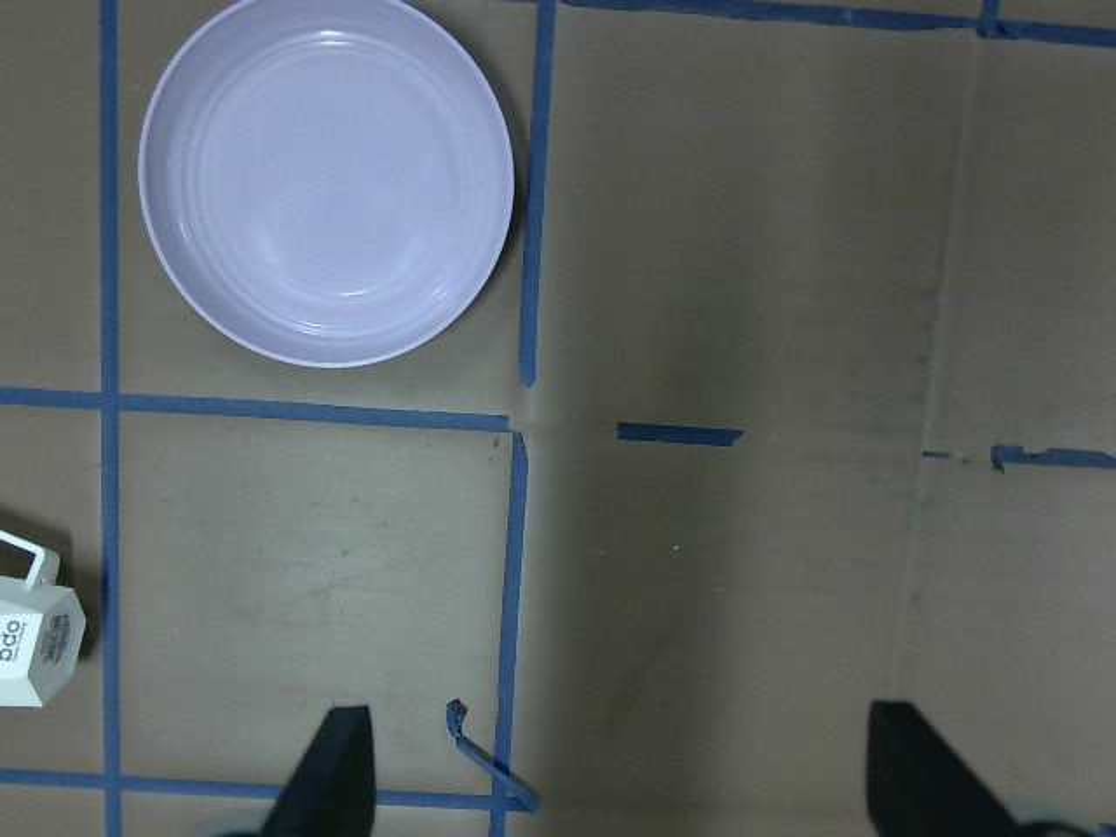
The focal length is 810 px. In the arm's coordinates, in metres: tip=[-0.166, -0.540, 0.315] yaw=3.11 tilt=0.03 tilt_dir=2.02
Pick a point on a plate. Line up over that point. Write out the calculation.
Plate: pixel (326, 182)
Where the gripper would land: (577, 449)
Error right in the image ≈ -0.140 m
Error up in the image ≈ 0.154 m
Image right, in the arm's axes = (cos(yaw), sin(yaw)) = (cos(3.11), sin(3.11)) = (-1.000, 0.032)
Image up, in the arm's axes = (-sin(yaw), cos(yaw)) = (-0.032, -1.000)
Move = error right * image right + error up * image up = -0.140 * (-1.000, 0.032) + 0.154 * (-0.032, -1.000) = (0.135, -0.158) m
Target = tip + move = (-0.166, -0.540) + (0.135, -0.158) = (-0.031, -0.698) m
Length of the move = sqrt(0.135^2 + (-0.158)^2) = 0.208 m
Lined up before the move (within 0.02 m)? 0.208 >= 0.02, so no
